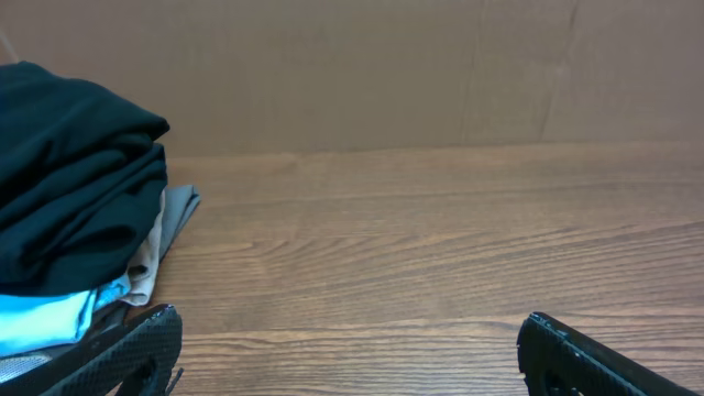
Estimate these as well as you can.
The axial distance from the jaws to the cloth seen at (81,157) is 8 inches.
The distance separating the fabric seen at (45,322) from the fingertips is 11 inches.
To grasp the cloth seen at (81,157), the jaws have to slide left.
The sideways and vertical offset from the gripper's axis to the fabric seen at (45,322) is 9 inches left and 5 inches down.
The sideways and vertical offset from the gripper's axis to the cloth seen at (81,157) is 9 inches left and 1 inch down.
